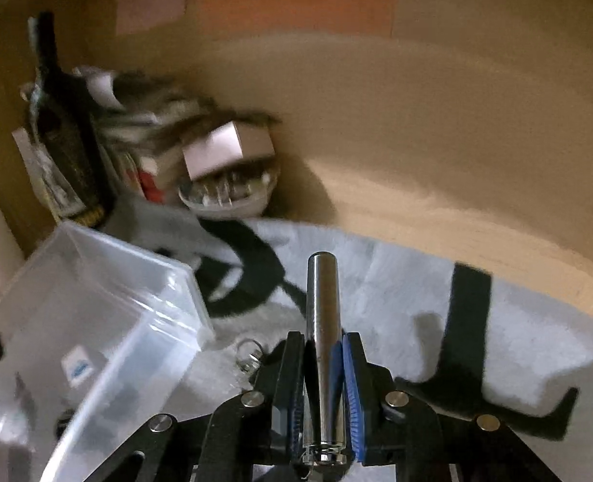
Say which is more distant from the camera: the cloth at (545, 346) or the metal cylinder at (323, 317).
cloth
Check if the surface at (458, 274) is closer to camera than the surface at (333, 478).
No
Depth reading at the surface at (350, 48) in millimetres? Digits only.
234
From the metal cylinder at (323, 317), how far is the bin at (101, 317) in millimetres? Digits only.
217
How far away does the bin at (101, 317) sit from the point where this was shot in millimetres? Digits only.
224
Given the surface at (310, 81) and the surface at (148, 314), return the one closer to the camera.
surface at (148, 314)
Report the point-to-point distance between the surface at (221, 294) and the cloth at (545, 346). Measure in millimetres. Digits only.
292
